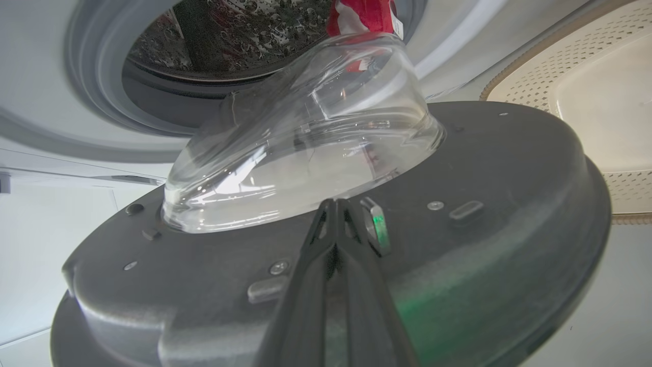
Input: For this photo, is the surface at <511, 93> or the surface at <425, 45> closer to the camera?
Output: Out of the surface at <511, 93> and the surface at <425, 45>, closest to the camera is the surface at <425, 45>.
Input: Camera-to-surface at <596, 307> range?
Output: The photo places the surface at <596, 307> at a depth of 15.9 in.
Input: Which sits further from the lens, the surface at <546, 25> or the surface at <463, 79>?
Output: For the surface at <463, 79> versus the surface at <546, 25>, the deeper object is the surface at <463, 79>.
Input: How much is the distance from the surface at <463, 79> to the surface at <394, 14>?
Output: Straight-line distance, the surface at <463, 79> to the surface at <394, 14>: 8.8 in.
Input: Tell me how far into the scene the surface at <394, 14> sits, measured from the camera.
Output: The photo places the surface at <394, 14> at a depth of 8.9 in.
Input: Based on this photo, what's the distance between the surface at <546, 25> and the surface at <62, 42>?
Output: The distance separating the surface at <546, 25> and the surface at <62, 42> is roughly 17.6 in.
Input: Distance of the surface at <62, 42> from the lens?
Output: Measured from the camera, the surface at <62, 42> is 6.7 in away.
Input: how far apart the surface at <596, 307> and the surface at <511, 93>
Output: A string stretched from the surface at <596, 307> to the surface at <511, 93> would measure 15.6 in.
